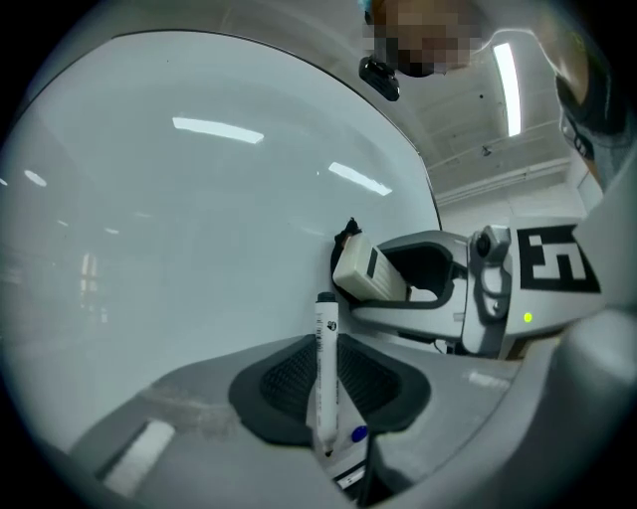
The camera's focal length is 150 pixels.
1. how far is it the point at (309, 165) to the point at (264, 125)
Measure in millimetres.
75
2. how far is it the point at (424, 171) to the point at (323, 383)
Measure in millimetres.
718
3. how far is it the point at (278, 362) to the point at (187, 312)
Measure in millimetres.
81
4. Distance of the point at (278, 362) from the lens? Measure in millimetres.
61
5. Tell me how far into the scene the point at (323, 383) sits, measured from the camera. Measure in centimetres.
9.7
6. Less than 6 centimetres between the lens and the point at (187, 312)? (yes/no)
no
